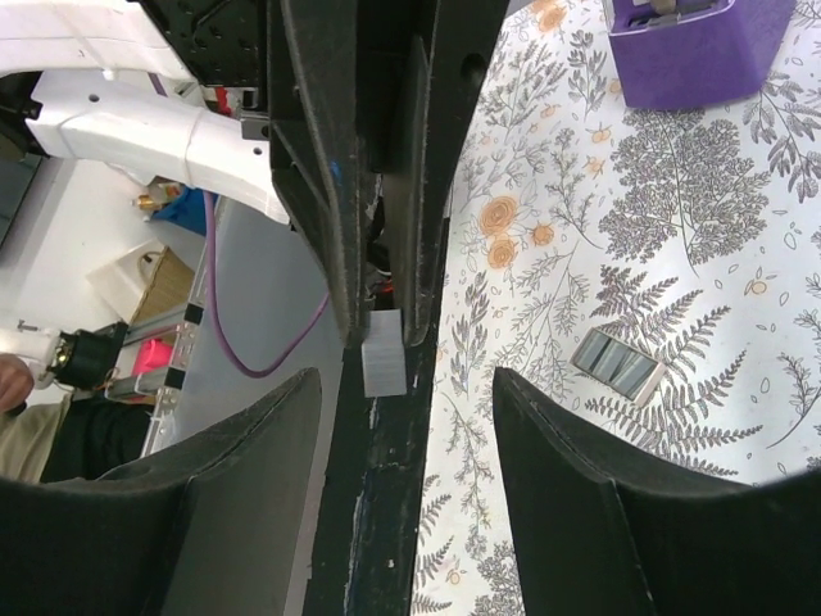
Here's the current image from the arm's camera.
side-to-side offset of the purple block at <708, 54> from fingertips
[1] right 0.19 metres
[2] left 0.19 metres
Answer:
1
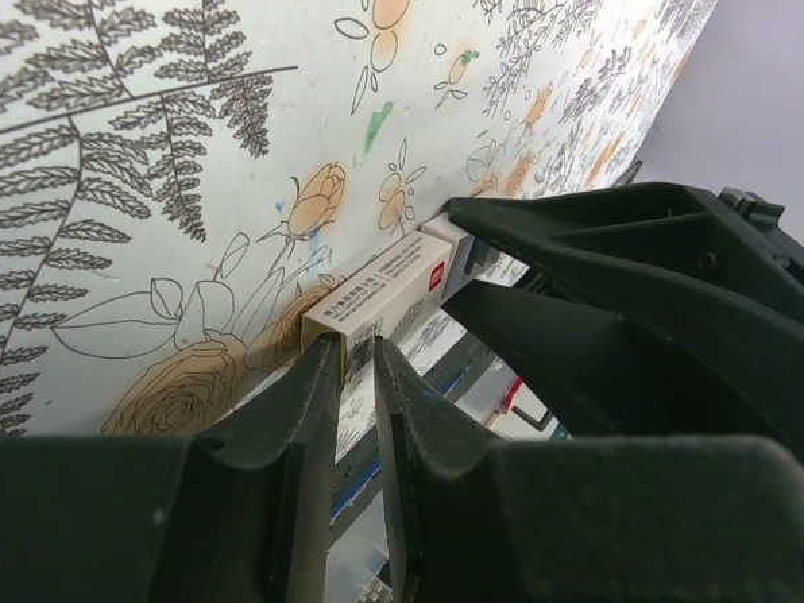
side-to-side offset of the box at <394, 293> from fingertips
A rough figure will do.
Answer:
Right 0.01 metres
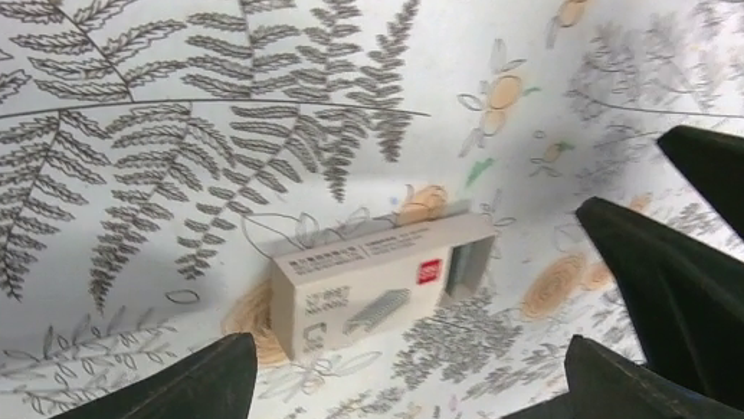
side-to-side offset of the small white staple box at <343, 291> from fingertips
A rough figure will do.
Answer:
Left 0.02 metres
